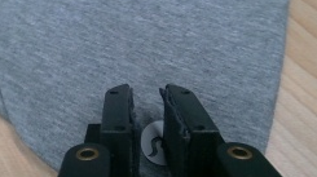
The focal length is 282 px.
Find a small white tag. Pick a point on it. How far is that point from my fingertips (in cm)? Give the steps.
Where the fingertips would meet: at (145, 105), depth ≈ 11.2 cm
Small white tag: at (152, 144), depth ≈ 9.4 cm
Ahead = object depth − fingertip depth = 9.4 − 11.2 = -1.8 cm
Right of the fingertips ≈ 0.1 cm
Down from the fingertips ≈ 1.2 cm
Straight-line distance = √(ahead² + right² + down²) = √((-1.8)² + 0.1² + 1.2²) = 2.2 cm
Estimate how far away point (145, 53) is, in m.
0.109
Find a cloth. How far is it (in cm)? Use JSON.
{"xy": [76, 12], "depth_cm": 13.0}
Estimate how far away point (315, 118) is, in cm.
11.6
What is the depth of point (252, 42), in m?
0.128
